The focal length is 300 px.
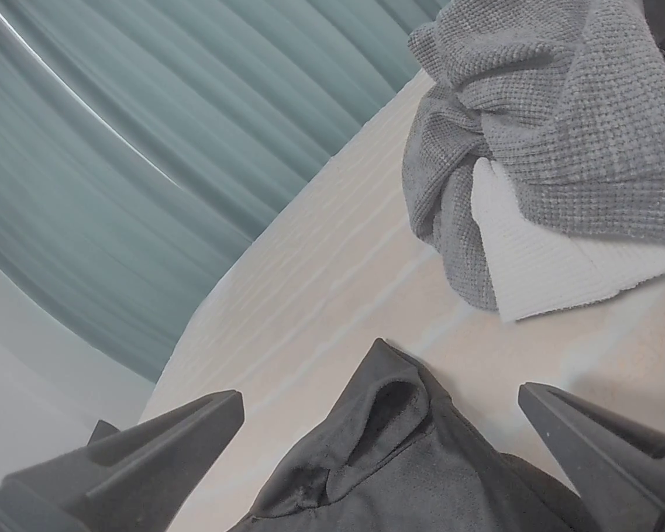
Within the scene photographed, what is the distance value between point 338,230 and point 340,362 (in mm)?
252

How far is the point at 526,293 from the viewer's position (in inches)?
4.82

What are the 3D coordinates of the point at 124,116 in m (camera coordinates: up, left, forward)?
(0.677, 1.010, 1.200)

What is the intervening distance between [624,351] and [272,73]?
1.389 m

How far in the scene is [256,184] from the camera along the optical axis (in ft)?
4.576

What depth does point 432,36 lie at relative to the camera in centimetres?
16.2

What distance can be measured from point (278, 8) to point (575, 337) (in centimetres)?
142.0

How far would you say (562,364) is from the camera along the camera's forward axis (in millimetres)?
109

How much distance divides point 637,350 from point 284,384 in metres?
0.290

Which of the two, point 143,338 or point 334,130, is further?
point 143,338

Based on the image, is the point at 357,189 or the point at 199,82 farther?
the point at 199,82

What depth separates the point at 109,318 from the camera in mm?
1888

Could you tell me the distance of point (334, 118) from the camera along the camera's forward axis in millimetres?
1229

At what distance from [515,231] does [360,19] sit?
51.83 inches

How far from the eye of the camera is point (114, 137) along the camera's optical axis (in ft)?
4.106

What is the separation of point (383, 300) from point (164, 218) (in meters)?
1.565

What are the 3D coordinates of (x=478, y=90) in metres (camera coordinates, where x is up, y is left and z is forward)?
(0.092, -0.075, 0.132)

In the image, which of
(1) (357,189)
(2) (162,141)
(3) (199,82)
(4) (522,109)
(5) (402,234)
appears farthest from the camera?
(2) (162,141)

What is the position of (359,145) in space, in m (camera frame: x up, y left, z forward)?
(0.325, -0.068, 0.776)

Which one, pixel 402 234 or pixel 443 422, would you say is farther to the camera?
pixel 402 234

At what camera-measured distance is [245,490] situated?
238 millimetres

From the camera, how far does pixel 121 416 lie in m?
1.925

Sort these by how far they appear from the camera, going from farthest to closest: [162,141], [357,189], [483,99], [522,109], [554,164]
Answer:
[162,141], [357,189], [483,99], [522,109], [554,164]
